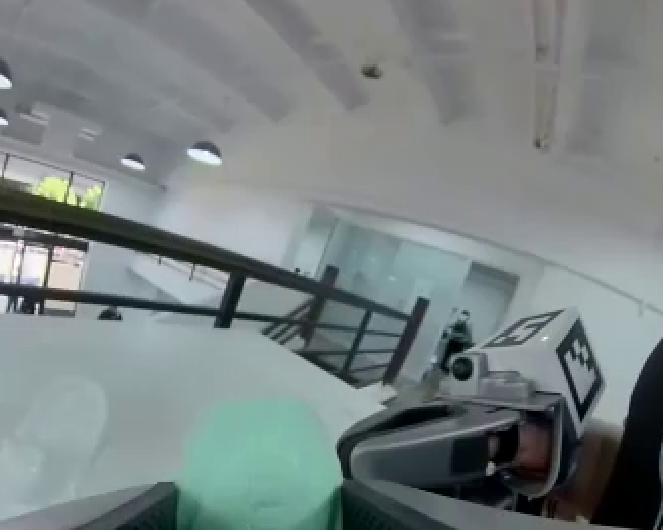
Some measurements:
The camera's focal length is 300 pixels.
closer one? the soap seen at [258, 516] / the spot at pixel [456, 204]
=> That's the soap seen at [258, 516].
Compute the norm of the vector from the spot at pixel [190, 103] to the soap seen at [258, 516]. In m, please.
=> Just about 6.90 m.
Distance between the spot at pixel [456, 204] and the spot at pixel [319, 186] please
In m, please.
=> Somewhere around 2.18 m.
